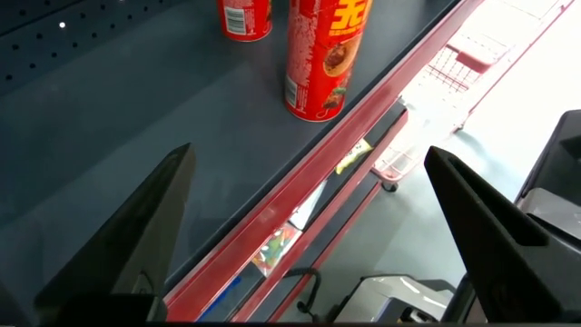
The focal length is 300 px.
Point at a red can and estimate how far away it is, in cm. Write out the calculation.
Location: (245, 14)
Opposite edges: (221, 20), (270, 20)
Size in the image = 270 - 221 = 49 px
Real size: about 6.2 cm
Distance = focal length * real size / size in the image = 300 * 6.2 / 49 = 38.0 cm
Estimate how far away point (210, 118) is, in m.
0.325
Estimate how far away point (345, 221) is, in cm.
114.8
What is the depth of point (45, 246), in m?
0.250
